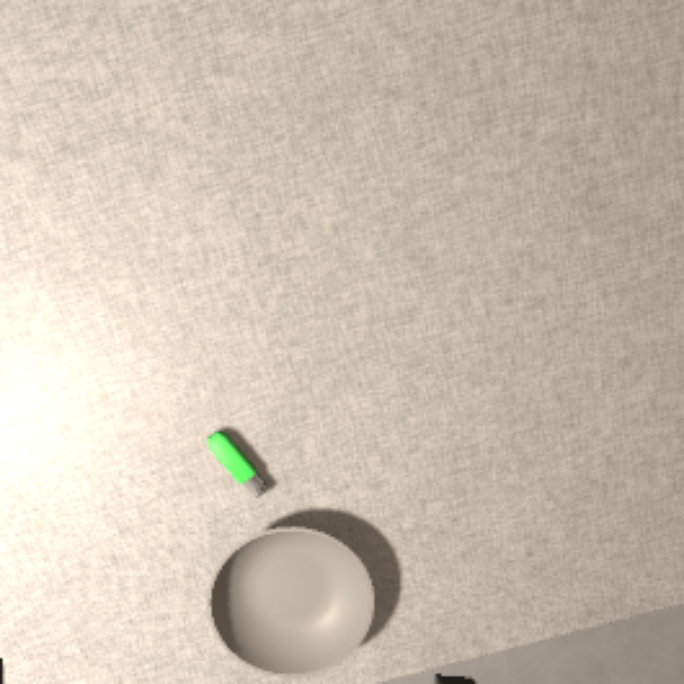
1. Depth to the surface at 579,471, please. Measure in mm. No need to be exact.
431 mm
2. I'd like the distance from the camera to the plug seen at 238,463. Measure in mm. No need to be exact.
393 mm
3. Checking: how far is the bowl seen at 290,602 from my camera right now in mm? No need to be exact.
415 mm
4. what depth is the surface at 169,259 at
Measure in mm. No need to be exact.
389 mm
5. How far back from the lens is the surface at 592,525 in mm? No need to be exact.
436 mm
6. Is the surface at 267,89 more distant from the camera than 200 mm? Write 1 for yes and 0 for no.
1
